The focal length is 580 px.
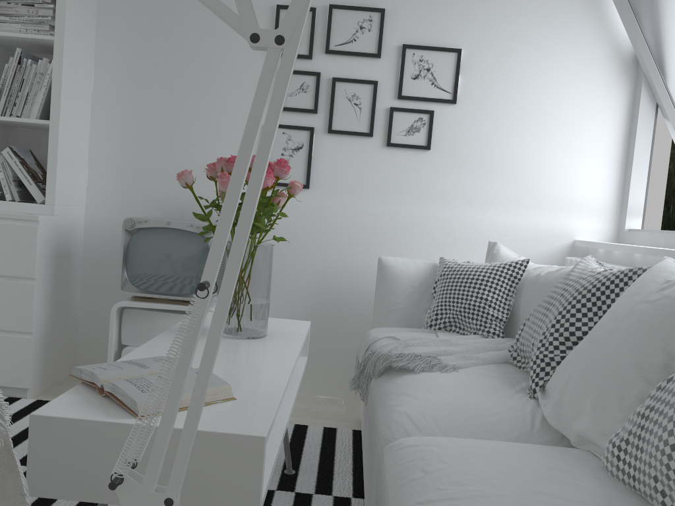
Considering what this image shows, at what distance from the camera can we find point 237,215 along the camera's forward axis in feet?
6.17

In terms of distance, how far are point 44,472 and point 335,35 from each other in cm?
238

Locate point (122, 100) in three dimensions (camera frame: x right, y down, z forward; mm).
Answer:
(-1082, -767, 2939)

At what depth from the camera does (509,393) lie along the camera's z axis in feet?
5.68

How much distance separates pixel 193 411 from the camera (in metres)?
0.42

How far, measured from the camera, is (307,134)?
2.92 meters

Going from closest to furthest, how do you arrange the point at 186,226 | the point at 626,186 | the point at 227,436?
1. the point at 227,436
2. the point at 186,226
3. the point at 626,186

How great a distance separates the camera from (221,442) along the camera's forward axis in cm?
110

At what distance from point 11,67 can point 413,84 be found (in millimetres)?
1885

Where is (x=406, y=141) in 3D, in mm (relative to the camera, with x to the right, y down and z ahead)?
(343, -553, 2908)

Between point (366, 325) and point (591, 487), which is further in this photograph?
point (366, 325)

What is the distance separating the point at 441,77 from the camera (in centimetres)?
288

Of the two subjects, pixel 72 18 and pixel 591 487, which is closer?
pixel 591 487

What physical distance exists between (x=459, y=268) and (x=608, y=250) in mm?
755

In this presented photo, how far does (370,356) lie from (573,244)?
4.51 feet

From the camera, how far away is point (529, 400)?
169 centimetres

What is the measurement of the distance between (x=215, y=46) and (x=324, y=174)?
84 centimetres

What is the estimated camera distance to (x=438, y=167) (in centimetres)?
292

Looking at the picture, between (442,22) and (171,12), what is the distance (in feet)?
4.41

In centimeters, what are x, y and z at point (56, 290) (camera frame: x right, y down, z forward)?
(-133, 18, 276)

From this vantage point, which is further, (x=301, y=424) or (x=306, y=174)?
(x=306, y=174)

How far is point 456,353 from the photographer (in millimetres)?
2042

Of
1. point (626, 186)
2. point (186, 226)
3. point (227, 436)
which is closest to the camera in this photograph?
point (227, 436)
